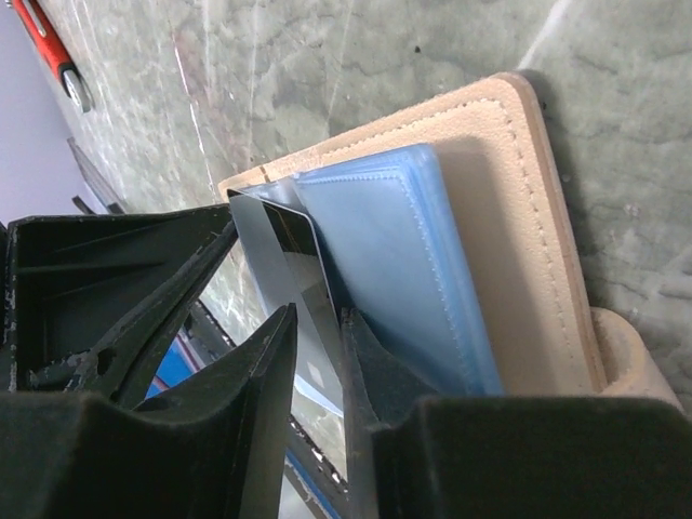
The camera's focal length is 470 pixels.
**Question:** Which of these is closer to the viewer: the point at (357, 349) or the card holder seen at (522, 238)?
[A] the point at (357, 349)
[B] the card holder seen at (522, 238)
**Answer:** [B]

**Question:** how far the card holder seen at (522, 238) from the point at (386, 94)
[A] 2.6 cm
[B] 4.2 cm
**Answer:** [B]

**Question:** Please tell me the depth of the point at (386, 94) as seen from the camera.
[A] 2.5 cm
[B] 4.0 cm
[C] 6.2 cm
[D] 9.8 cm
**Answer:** [D]

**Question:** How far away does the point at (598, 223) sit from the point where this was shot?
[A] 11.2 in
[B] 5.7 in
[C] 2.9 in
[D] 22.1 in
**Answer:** [C]

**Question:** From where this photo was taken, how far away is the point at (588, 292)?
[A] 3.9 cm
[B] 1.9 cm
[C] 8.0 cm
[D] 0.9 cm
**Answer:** [C]

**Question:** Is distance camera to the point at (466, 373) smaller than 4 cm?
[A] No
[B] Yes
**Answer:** [A]

